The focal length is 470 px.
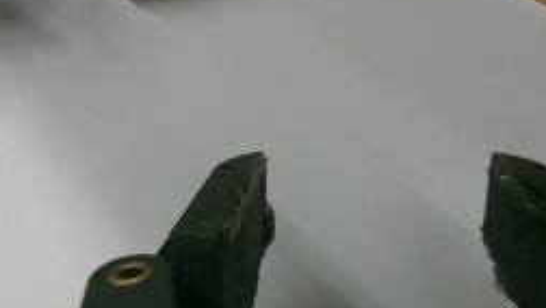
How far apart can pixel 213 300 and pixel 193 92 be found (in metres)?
0.13

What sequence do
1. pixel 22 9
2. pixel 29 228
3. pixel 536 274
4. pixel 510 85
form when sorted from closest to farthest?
pixel 536 274 → pixel 29 228 → pixel 510 85 → pixel 22 9

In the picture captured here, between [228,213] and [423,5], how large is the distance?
7.27 inches

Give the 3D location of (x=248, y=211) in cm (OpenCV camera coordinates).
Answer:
(-0.4, 1.0, 8.4)

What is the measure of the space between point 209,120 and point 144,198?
0.04m

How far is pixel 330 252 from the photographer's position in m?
0.14

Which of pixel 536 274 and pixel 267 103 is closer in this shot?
pixel 536 274

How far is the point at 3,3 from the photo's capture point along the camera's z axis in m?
0.24

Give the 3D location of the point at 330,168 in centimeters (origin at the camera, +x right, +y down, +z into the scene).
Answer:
(2.1, 0.5, 16.4)

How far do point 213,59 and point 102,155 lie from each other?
0.06 metres

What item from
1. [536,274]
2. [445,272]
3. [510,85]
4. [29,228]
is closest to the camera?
[536,274]

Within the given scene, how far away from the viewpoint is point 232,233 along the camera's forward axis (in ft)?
0.24

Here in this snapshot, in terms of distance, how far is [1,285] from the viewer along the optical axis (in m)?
0.15

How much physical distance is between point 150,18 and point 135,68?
3.4cm

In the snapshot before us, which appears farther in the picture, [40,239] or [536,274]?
[40,239]

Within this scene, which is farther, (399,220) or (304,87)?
(304,87)

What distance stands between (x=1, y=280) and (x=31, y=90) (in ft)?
0.27

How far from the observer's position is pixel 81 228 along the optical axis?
157 mm

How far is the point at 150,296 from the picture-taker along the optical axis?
2.60 inches

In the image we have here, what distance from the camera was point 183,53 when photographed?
20.9cm

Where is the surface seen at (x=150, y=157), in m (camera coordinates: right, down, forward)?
(-0.042, 0.001, 0.173)

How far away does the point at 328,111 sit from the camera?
7.14 inches

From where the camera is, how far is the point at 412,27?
0.21m
